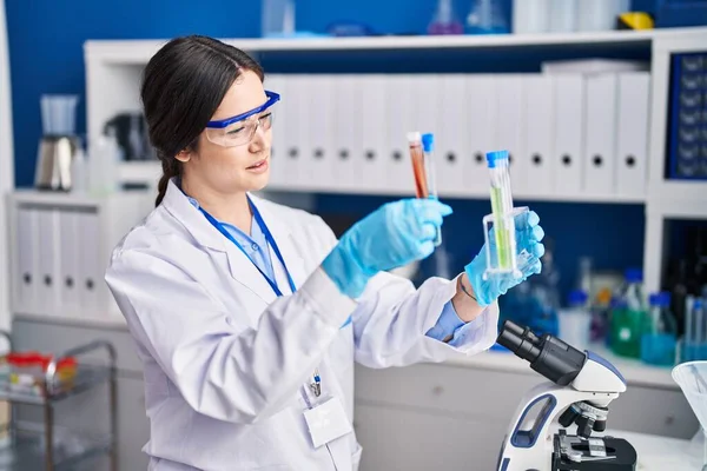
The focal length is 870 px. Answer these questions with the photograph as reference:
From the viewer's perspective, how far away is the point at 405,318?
1.63 meters

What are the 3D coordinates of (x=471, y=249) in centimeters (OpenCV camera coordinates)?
(36, 4, 268)

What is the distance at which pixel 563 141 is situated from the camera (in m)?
2.29

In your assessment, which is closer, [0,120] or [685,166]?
[685,166]

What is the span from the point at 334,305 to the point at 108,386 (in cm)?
167

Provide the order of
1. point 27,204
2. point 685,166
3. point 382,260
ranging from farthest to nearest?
point 27,204 → point 685,166 → point 382,260

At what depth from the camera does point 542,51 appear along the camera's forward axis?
2.51m

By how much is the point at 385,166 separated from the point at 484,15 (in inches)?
19.8

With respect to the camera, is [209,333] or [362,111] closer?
[209,333]

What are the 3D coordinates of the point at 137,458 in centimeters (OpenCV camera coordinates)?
(-66, 68, 265)

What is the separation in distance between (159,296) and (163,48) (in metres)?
0.43

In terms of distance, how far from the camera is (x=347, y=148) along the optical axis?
8.18 ft

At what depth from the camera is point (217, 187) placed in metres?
1.53

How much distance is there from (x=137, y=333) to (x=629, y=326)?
132 cm

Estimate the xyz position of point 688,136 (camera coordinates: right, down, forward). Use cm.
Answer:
(84, -25, 219)

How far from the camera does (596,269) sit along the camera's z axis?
2.57 meters

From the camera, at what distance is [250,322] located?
58.3 inches

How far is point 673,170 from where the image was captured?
2.22 metres

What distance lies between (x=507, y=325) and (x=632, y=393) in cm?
74

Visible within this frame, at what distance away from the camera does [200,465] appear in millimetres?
1447

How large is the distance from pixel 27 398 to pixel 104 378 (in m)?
0.22

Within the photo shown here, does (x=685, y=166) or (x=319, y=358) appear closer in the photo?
(x=319, y=358)

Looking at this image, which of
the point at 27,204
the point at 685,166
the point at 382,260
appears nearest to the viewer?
the point at 382,260
